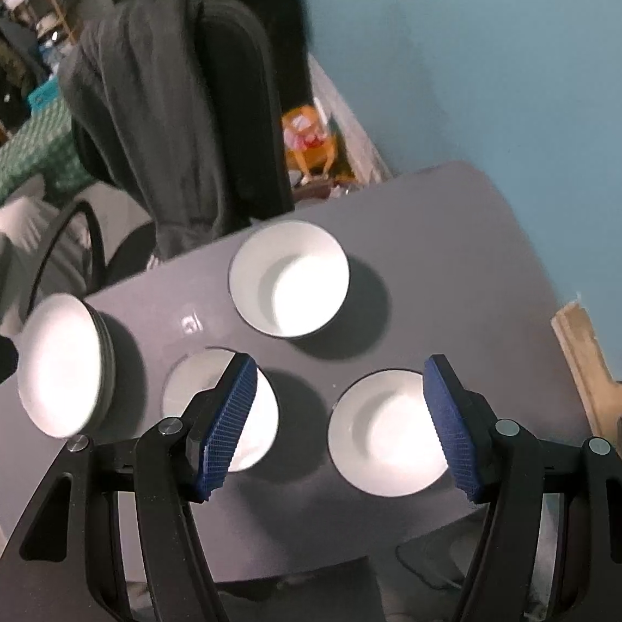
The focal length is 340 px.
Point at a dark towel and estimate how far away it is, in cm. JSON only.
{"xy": [132, 80], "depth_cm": 32.0}
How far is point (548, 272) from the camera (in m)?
0.323
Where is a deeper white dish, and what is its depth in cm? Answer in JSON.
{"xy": [201, 371], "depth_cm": 27.6}
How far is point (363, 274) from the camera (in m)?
0.340
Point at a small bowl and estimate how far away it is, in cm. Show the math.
Pixel: (289, 272)
Edge pixels: (288, 220), (288, 337)
Size in pixels = 337 − 220 = 117 px
Real size ≈ 10.8 cm
Depth = focal length × real size ÷ size in pixels = 340 × 10.8 ÷ 117 = 31.4 cm
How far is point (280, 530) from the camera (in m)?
0.255
